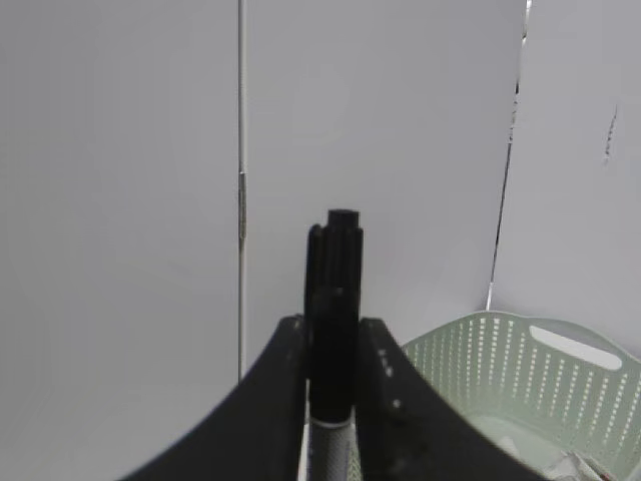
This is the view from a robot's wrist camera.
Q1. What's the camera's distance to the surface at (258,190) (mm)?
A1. 333 mm.

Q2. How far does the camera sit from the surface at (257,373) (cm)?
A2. 9.0 cm.

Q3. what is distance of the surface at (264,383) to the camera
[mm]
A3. 87 mm.

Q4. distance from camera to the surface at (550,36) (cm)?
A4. 51.4 cm.

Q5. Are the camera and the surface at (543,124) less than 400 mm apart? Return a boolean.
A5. False

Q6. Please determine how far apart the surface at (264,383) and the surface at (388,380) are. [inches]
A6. 0.9 in.

